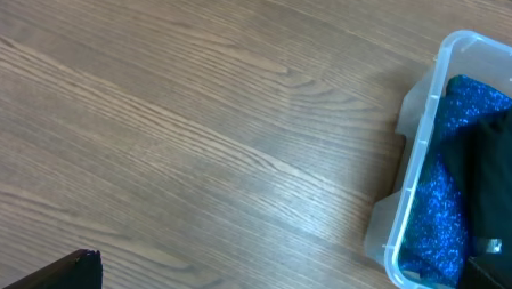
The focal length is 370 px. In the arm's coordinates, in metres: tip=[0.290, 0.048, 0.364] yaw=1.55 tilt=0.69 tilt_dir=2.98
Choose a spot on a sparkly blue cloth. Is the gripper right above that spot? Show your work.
Sparkly blue cloth: at (433, 249)
Where the gripper would land: (240, 238)
Error right in the picture ≈ 0.183 m
Error up in the picture ≈ -0.007 m
Picture right, in the arm's axes = (cos(yaw), sin(yaw)) = (cos(1.55), sin(1.55)) = (0.021, 1.000)
Picture up, in the arm's axes = (-sin(yaw), cos(yaw)) = (-1.000, 0.021)
Move = error right × picture right + error up × picture up = 0.183 × (0.021, 1.000) + (-0.007) × (-1.000, 0.021) = (0.011, 0.183) m
New position = tip + move = (0.290, 0.048) + (0.011, 0.183) = (0.301, 0.231) m
Length of the move = √(0.011² + 0.183²) = 0.183 m
Lined up (within 0.02 m)? 0.183 ≥ 0.02, so no
